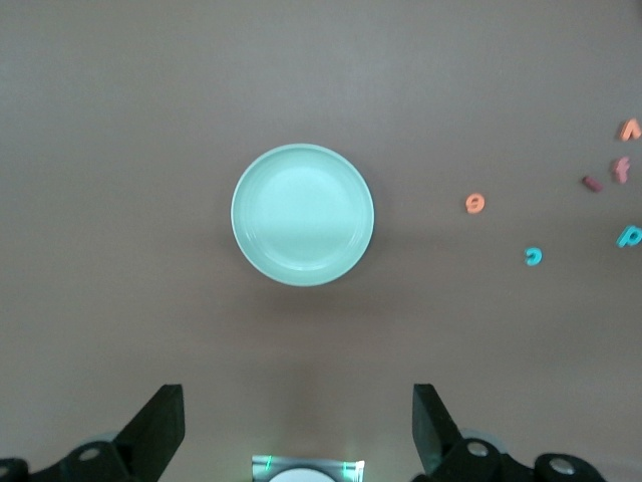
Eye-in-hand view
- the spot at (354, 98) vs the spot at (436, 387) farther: The spot at (436, 387).
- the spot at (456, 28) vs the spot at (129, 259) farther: The spot at (129, 259).
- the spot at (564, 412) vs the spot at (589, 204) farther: The spot at (564, 412).
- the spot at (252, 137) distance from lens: 0.534 m.
